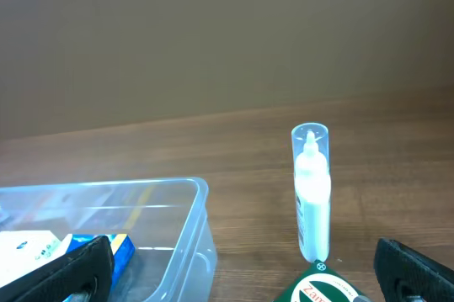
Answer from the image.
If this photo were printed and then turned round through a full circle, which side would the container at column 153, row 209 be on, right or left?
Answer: left
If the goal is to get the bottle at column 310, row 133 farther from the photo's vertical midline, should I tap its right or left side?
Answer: left
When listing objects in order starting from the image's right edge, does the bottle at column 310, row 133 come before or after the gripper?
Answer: before
